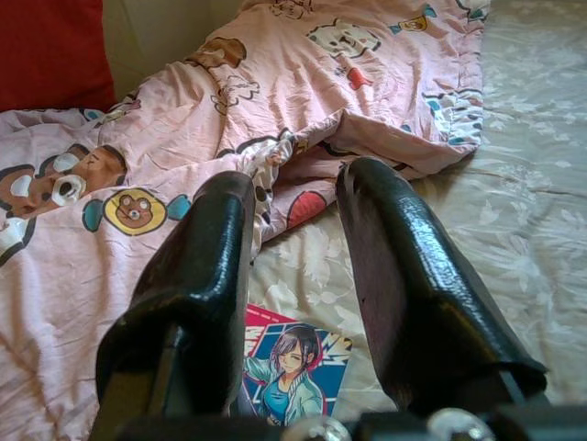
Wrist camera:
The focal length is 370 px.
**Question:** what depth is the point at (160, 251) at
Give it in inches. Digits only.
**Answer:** 2.9

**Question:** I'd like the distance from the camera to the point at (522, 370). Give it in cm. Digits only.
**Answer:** 6.3

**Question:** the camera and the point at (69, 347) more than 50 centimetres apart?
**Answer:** No

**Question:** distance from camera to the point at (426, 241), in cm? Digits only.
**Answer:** 6.4

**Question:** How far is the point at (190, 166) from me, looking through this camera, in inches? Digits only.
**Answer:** 21.1

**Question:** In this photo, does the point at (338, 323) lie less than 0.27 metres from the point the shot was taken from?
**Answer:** No

